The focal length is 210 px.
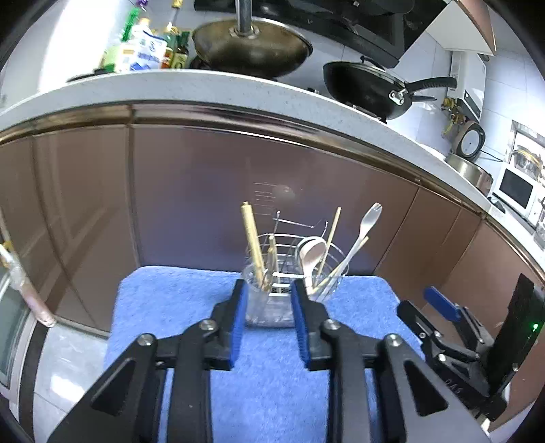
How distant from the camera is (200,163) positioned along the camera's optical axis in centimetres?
28.2

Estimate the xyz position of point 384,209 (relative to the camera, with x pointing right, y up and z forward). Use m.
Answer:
(0.241, 0.041, 0.392)

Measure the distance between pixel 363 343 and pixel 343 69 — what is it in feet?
2.10

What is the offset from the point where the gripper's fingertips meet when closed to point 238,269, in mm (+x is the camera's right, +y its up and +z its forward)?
(-63, -44, 279)

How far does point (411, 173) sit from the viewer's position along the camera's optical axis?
13.87 inches

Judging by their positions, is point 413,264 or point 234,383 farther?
point 413,264

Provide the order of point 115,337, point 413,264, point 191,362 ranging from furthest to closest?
1. point 413,264
2. point 115,337
3. point 191,362

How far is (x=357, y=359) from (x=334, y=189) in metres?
0.32

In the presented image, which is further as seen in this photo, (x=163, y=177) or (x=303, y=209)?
(x=303, y=209)

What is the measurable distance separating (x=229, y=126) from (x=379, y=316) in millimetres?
450

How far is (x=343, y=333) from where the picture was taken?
0.245 feet

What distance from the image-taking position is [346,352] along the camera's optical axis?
6.4cm

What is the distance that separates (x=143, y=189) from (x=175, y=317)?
21.0 centimetres

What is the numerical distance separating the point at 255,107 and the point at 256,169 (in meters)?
0.09

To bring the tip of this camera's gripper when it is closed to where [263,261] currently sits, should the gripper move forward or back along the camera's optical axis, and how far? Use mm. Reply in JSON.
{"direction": "forward", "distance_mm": 157}

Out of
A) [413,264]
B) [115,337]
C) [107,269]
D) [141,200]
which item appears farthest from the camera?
[413,264]

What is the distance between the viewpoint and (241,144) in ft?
0.91

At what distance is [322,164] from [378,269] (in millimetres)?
357

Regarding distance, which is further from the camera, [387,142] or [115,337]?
[387,142]

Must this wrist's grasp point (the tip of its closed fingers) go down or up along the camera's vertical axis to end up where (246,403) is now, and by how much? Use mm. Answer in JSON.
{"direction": "down", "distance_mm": 192}

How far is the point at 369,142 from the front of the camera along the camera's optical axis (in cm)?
29.5

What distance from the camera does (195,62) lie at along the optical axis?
0.53 metres

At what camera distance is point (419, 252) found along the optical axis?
512mm

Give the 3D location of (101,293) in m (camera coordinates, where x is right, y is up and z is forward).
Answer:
(-0.432, -0.164, 0.389)

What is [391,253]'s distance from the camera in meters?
0.48

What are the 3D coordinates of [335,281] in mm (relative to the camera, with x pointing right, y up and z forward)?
(97, -78, 293)

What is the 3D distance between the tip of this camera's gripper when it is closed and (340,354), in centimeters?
7.2
